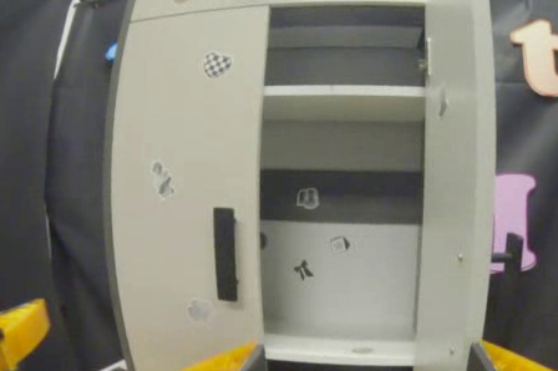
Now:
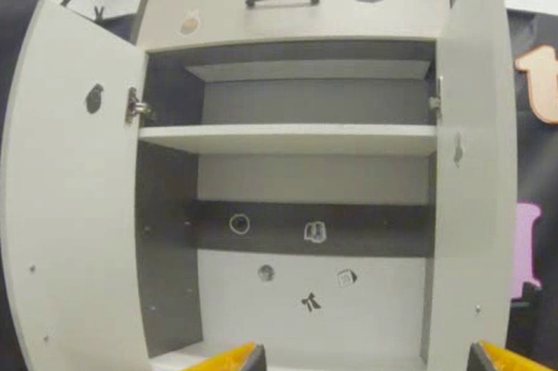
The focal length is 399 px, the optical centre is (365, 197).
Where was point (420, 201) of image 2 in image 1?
[412, 167]
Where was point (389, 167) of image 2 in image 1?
[382, 134]
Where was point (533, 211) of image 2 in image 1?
[528, 182]
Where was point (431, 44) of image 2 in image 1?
[420, 9]
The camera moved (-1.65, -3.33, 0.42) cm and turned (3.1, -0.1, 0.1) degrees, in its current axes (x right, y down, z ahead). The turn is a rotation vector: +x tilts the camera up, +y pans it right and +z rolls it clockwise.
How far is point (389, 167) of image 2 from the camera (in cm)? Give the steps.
Same point in image 1: (382, 134)
Lens distortion: too large to triangulate
Depth by eye ≈ 87.1 cm
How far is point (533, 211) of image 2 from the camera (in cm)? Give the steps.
Same point in image 1: (528, 182)
Lens distortion: too large to triangulate
Depth by eye ≈ 109.0 cm
